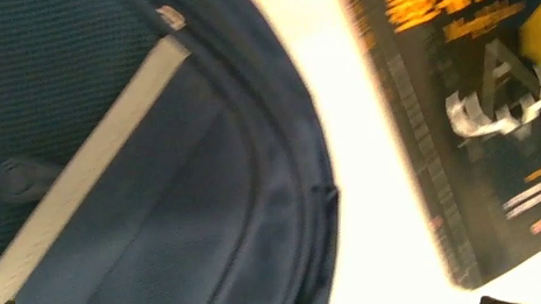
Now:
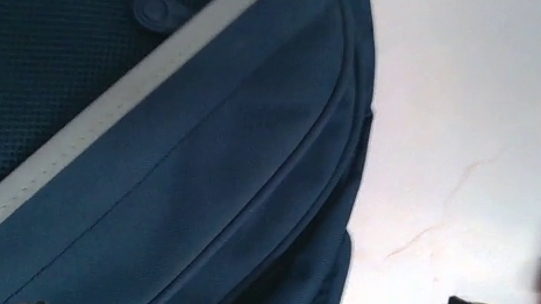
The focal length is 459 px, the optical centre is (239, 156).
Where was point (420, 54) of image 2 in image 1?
[380, 95]
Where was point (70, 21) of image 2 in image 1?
out of view
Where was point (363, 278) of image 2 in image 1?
out of view
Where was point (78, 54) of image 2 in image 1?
out of view
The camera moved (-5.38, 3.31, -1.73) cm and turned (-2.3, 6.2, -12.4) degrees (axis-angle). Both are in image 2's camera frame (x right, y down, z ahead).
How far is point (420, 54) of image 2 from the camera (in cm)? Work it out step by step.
Match in image 1: (380, 95)
Lens distortion: small
Corrected for the turn = (380, 95) rotated by (2.3, -6.2, 12.4) degrees = (340, 104)
Disparity in x = 340 - 420 = -80 px
Pixels from centre = 340 - 239 = 101 px
Depth = (focal length * move right - pixels from centre * move ahead) / disparity = (459 * (-5.38) - 101 * (-1.73)) / (-80) = (-2469.42 - (-174.73)) / (-80) = -2294.69 / (-80) = 28.7 cm
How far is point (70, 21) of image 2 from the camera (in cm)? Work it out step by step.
Match in image 1: out of view, so can't triangulate
Estimated depth: about 14.2 cm
